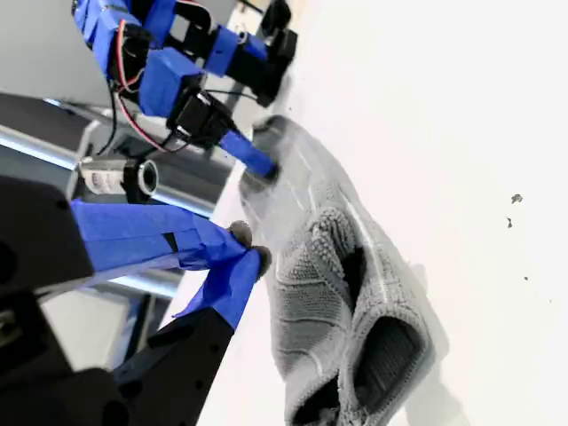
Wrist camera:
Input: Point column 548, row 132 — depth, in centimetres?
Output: It's about 13.8 cm away.
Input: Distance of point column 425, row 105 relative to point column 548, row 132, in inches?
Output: Straight line: 3.2 in.
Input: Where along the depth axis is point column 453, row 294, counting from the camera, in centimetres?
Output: Somewhere near 15.3 cm.
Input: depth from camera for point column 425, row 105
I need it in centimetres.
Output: About 21.3 cm.
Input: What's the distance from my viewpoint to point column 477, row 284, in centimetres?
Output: About 14.5 cm.
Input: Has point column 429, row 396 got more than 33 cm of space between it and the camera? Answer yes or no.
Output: No
